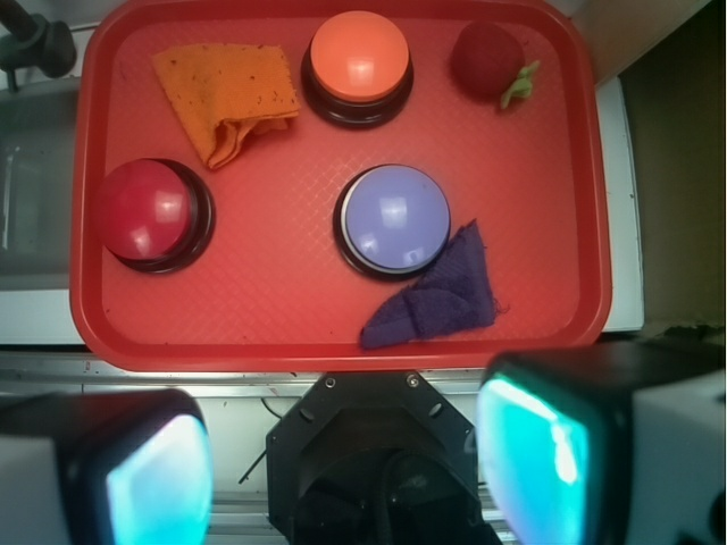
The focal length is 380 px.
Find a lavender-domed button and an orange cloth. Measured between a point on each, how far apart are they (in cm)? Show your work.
Lavender-domed button: pixel (397, 219), depth ≈ 26.8 cm
Orange cloth: pixel (227, 93), depth ≈ 26.3 cm
Difference in the image plane ≈ 15.1 cm
Depth difference = 26.8 - 26.3 = 0.5 cm
Total distance = √(difference in the image plane² + depth difference²) = √(15.1² + 0.5²) = 15.1 cm
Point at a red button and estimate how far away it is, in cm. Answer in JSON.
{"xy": [152, 212], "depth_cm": 26.4}
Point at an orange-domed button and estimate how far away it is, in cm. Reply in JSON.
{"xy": [360, 65], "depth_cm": 27.5}
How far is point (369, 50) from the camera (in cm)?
27.6
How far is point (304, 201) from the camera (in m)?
0.300
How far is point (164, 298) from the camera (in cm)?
29.4
